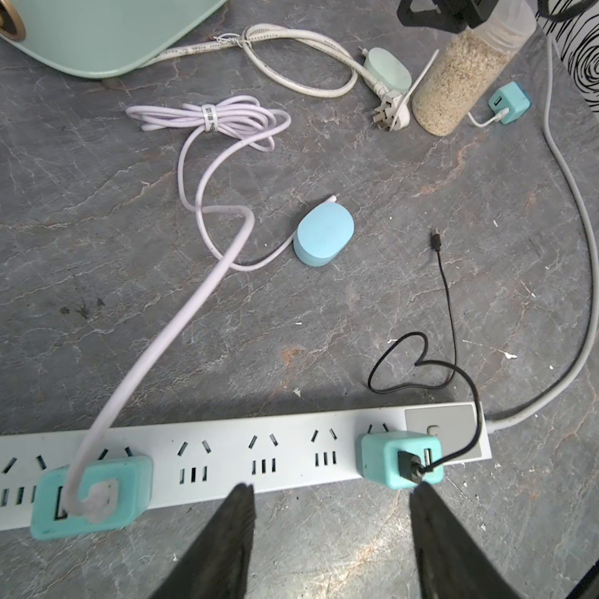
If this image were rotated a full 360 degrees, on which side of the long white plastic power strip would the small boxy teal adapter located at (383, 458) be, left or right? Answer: right
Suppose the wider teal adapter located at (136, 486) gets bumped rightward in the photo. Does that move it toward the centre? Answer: yes
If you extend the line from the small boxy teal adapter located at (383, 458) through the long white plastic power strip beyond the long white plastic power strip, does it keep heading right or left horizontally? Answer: left
